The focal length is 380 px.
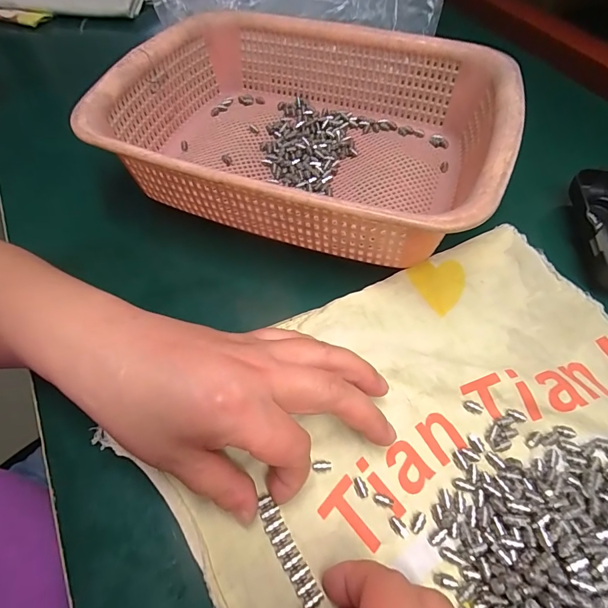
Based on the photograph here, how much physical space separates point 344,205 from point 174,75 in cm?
24.1

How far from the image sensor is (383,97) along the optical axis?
355 mm

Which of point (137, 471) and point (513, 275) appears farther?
point (513, 275)

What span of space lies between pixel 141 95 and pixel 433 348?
30.1cm

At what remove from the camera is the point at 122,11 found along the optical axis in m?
0.506

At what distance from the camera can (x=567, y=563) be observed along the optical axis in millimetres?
177

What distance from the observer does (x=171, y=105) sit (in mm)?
342

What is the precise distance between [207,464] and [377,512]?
0.093 meters

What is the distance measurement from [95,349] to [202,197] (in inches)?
5.30

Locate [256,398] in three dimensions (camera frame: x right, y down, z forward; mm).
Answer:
(-21, 41, 169)

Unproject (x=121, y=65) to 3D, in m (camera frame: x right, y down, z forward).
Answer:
(-0.144, -0.188, 0.296)

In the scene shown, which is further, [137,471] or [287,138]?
[287,138]

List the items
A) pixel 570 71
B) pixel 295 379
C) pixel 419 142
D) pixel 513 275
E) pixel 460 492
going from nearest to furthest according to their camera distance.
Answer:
pixel 295 379 → pixel 460 492 → pixel 513 275 → pixel 419 142 → pixel 570 71

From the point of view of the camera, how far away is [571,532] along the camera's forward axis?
0.188 m

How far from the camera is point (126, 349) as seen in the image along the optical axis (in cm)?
17.5

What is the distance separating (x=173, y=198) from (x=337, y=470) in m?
0.219

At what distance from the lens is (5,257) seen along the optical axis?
0.234 m

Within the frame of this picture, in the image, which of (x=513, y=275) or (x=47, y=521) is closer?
(x=47, y=521)

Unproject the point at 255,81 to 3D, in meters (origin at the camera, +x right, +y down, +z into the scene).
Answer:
(-0.049, -0.226, 0.386)

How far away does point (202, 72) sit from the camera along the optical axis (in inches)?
14.21

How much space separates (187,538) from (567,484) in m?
0.199

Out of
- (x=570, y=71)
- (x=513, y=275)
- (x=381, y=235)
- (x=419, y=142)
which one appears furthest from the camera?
(x=570, y=71)

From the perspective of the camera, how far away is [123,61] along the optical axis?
0.980 ft
